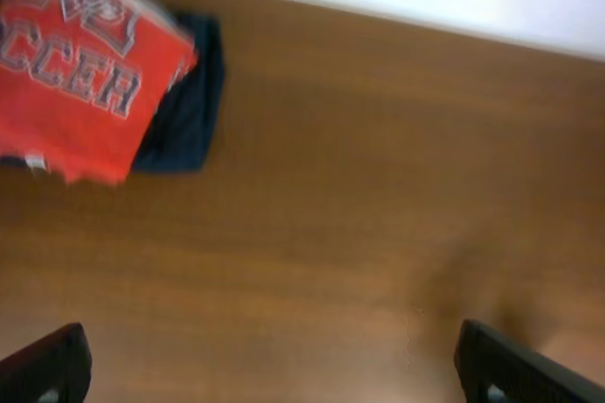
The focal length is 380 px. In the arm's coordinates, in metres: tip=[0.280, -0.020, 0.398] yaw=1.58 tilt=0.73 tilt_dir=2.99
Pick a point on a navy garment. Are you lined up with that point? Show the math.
Navy garment: at (173, 150)
Going straight down, the gripper lands at: (229, 315)
Error right in the picture ≈ -0.084 m
Error up in the picture ≈ 0.206 m
Picture right, in the arm's axes = (cos(yaw), sin(yaw)) = (cos(1.58), sin(1.58)) = (-0.009, 1.000)
Picture up, in the arm's axes = (-sin(yaw), cos(yaw)) = (-1.000, -0.009)
Move = error right · picture right + error up · picture up = -0.084 · (-0.009, 1.000) + 0.206 · (-1.000, -0.009) = (-0.205, -0.086) m
Target = tip + move = (0.280, -0.020) + (-0.205, -0.086) = (0.075, -0.106) m
Distance to move = √((-0.205)² + (-0.086)²) = 0.222 m
Lined up (within 0.02 m)? 0.222 ≥ 0.02, so no
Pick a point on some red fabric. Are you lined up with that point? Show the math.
Red fabric: at (35, 108)
Going straight down, the gripper lands at: (229, 315)
Error right in the picture ≈ -0.211 m
Error up in the picture ≈ 0.203 m
Picture right, in the arm's axes = (cos(yaw), sin(yaw)) = (cos(1.58), sin(1.58)) = (-0.009, 1.000)
Picture up, in the arm's axes = (-sin(yaw), cos(yaw)) = (-1.000, -0.009)
Move = error right · picture right + error up · picture up = -0.211 · (-0.009, 1.000) + 0.203 · (-1.000, -0.009) = (-0.201, -0.213) m
Target = tip + move = (0.280, -0.020) + (-0.201, -0.213) = (0.079, -0.233) m
Distance to move = √((-0.201)² + (-0.213)²) = 0.293 m
Lined up (within 0.02 m)? 0.293 ≥ 0.02, so no
